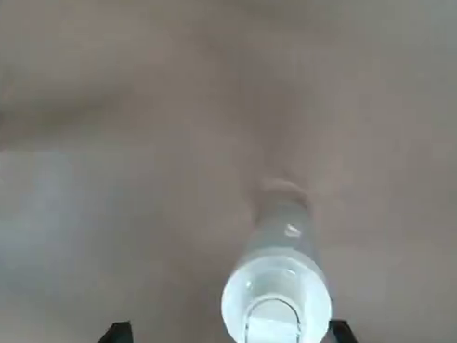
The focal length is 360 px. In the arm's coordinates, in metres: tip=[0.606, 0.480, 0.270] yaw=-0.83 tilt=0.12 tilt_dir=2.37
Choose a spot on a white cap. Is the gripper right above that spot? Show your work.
White cap: pixel (277, 320)
Going straight down, the gripper lands at: (240, 308)
Offset right in the picture ≈ 0.018 m
Offset up in the picture ≈ -0.002 m
Picture right, in the arm's axes = (cos(yaw), sin(yaw)) = (cos(-0.83), sin(-0.83)) = (0.675, -0.738)
Picture up, in the arm's axes = (-sin(yaw), cos(yaw)) = (0.738, 0.675)
Move = offset right × picture right + offset up × picture up = 0.018 × (0.675, -0.738) + (-0.002) × (0.738, 0.675) = (0.011, -0.015) m
Target = tip + move = (0.606, 0.480) + (0.011, -0.015) = (0.617, 0.465) m
Distance to move = √(0.011² + (-0.015)²) = 0.019 m
Lined up (within 0.02 m)? 0.019 < 0.02, so yes
